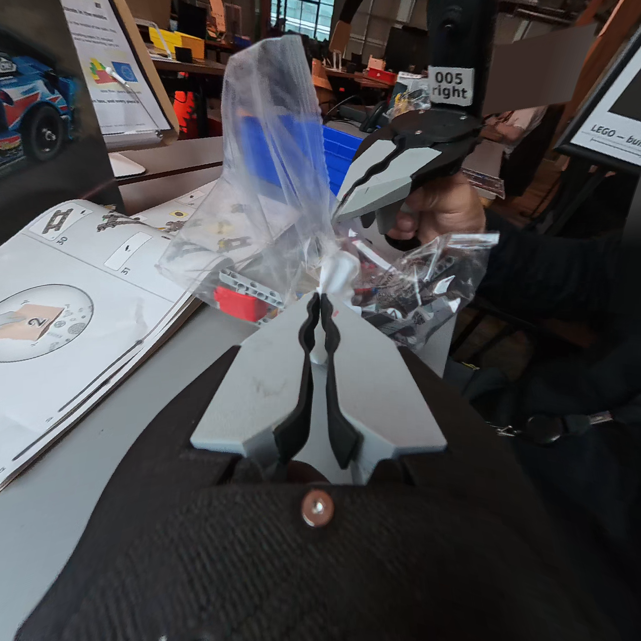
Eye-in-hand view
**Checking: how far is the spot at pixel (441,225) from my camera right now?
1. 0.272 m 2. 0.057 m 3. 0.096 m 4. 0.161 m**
1. 0.272 m

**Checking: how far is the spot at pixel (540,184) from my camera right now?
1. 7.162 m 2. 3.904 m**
2. 3.904 m

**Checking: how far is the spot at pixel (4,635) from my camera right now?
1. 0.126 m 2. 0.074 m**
1. 0.126 m

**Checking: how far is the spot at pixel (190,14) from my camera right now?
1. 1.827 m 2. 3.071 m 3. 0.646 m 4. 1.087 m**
2. 3.071 m

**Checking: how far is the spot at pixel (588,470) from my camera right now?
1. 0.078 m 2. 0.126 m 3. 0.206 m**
3. 0.206 m

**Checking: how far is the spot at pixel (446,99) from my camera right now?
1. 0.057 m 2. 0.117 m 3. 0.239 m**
3. 0.239 m

